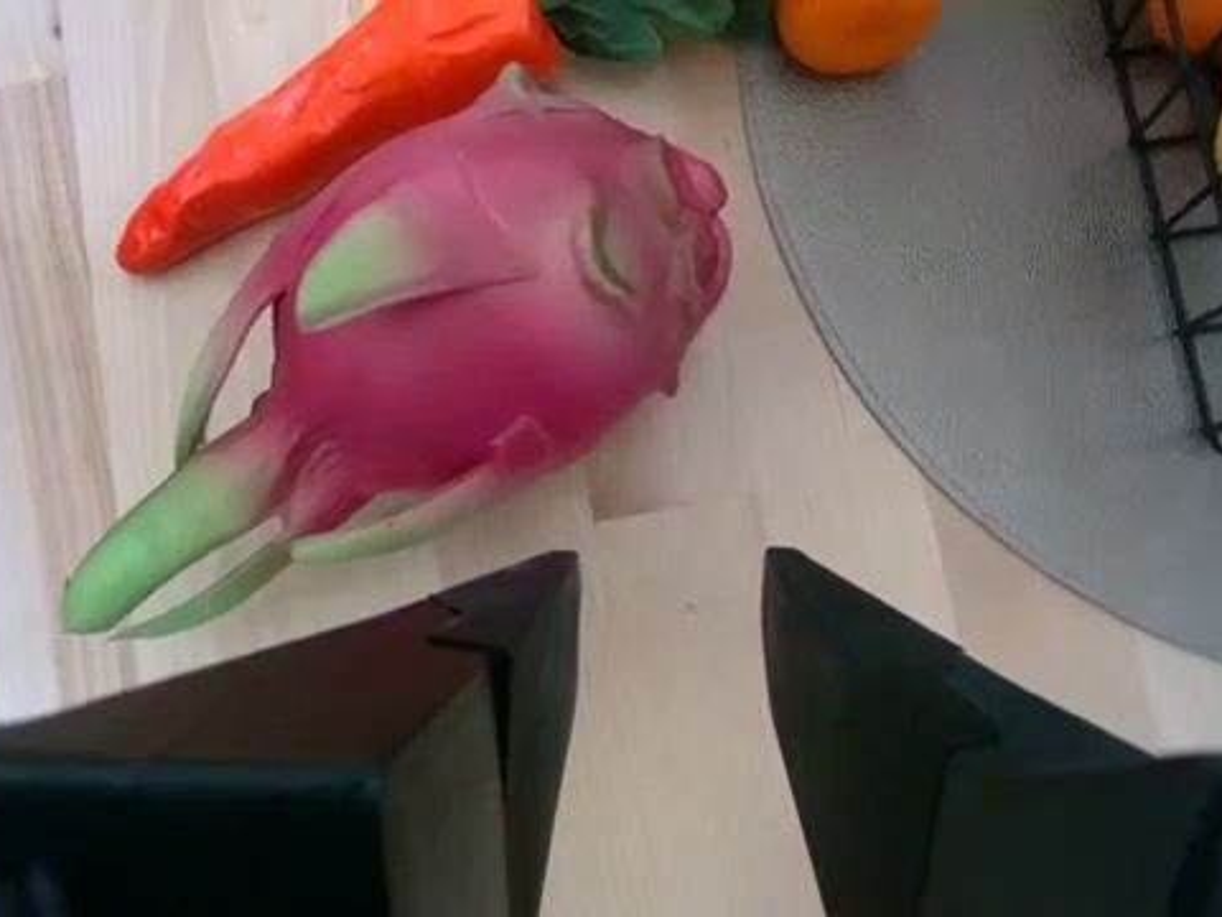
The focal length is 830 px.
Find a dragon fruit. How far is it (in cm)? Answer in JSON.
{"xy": [487, 284], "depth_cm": 15.3}
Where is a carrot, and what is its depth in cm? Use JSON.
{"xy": [413, 62], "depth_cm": 22.1}
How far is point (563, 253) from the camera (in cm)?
15.7
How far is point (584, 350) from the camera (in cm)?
16.1
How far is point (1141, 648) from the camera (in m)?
0.23
